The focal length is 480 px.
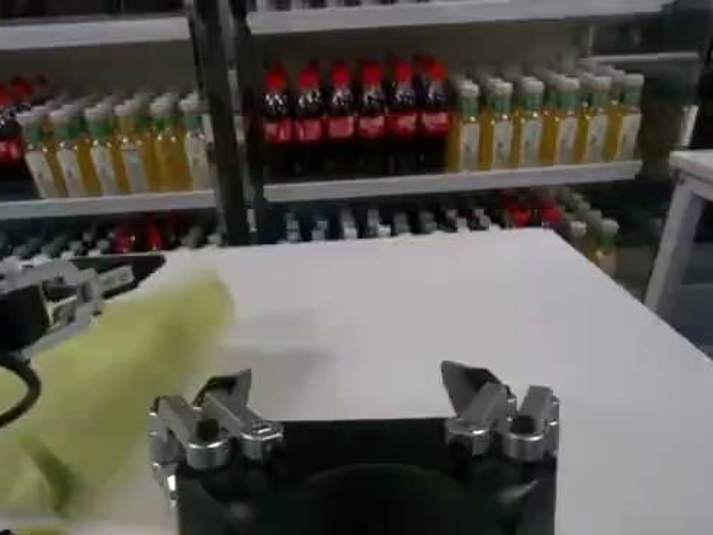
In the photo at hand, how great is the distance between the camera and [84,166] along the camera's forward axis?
1.090 metres

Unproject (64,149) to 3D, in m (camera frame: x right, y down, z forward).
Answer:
(-0.665, -0.269, 1.068)

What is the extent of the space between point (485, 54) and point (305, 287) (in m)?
1.088

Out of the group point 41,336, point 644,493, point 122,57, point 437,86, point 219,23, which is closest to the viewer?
point 41,336

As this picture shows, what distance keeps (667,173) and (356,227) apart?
0.717m

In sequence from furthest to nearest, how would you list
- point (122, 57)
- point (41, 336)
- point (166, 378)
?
point (122, 57), point (166, 378), point (41, 336)

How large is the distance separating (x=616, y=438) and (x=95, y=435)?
1.204 ft

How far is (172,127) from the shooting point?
1088 millimetres

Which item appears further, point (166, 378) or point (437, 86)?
point (437, 86)

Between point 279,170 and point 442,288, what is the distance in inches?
27.84

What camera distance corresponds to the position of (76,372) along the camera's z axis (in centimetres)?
40.1

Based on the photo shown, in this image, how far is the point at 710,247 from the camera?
7.640ft

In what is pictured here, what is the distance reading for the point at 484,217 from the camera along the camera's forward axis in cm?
127.7

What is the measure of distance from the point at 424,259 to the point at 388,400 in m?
0.258

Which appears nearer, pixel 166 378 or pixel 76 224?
pixel 166 378

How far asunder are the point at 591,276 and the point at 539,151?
0.695 meters

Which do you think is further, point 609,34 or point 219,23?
point 609,34

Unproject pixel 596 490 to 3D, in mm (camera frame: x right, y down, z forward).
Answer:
(145, 135, 291)

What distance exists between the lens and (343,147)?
1.121m

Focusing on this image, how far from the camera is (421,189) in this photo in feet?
3.733

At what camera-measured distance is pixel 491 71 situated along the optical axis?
49.05 inches

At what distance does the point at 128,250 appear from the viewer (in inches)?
46.49

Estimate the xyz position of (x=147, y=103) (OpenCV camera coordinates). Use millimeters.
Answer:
(-495, -385, 1121)
